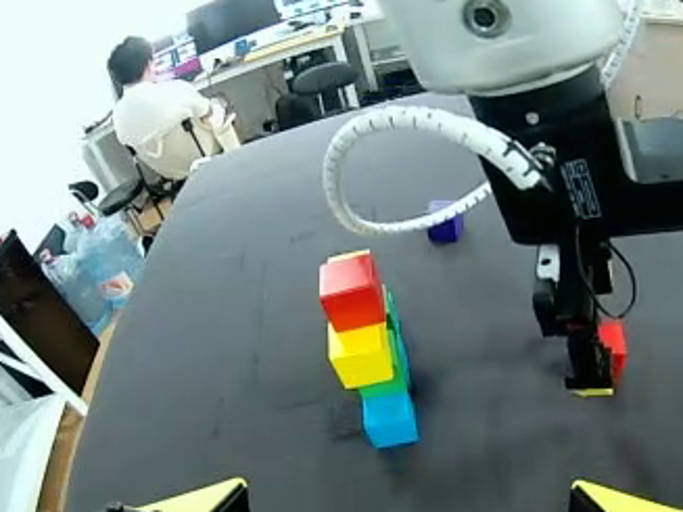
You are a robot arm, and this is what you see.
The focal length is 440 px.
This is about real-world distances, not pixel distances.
Length of the straight line joining pixel (529,53) and pixel (253,504)? Reply in plain English. -> Going straight from pixel (529,53) to pixel (253,504) covers 31.0 centimeters.
How far away does pixel (180,86) sit from the point where this was shot? Reply in plain English. -> The camera sees pixel (180,86) at a depth of 194.2 centimeters.
Check if pixel (232,347) is closer to camera than pixel (86,293). -> Yep
From where this photo was taken, how far away is pixel (283,199)? Reply in plain English. -> Pixel (283,199) appears at a camera distance of 61.4 centimeters.
What depth would a depth sensor at the camera report for pixel (253,504)? Reply in plain English. -> Pixel (253,504) has a depth from the camera of 27.2 centimeters.
